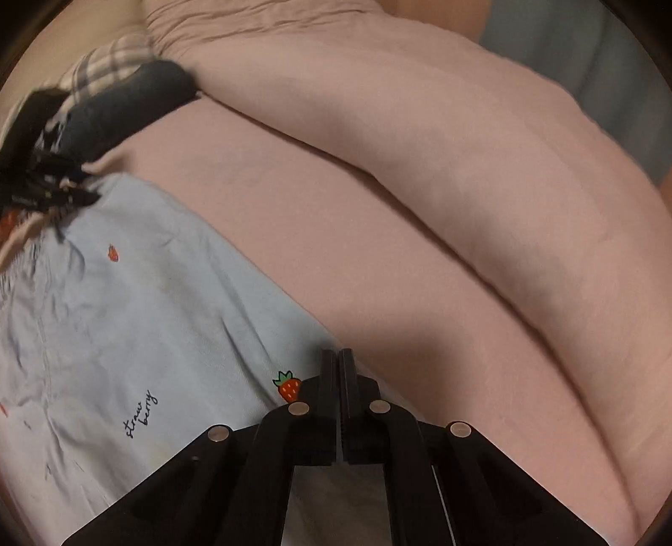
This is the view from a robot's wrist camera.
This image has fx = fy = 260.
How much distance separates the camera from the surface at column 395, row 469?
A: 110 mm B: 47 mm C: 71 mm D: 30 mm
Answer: B
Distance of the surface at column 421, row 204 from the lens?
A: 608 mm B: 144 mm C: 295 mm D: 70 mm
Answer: B
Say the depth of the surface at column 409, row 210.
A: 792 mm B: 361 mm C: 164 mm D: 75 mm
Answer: C
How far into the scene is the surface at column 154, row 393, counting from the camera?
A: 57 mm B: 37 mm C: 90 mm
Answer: C
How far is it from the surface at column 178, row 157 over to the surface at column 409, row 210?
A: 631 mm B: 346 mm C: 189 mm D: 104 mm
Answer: C
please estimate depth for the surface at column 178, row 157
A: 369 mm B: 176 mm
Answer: B
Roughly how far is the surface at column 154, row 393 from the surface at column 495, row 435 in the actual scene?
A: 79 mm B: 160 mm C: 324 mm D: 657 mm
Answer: B
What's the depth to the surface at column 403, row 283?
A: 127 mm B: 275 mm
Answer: A
